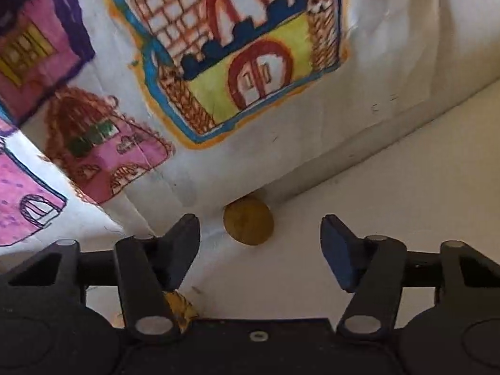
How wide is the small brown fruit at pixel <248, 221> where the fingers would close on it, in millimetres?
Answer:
26
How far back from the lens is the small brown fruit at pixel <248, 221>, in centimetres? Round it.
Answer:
19
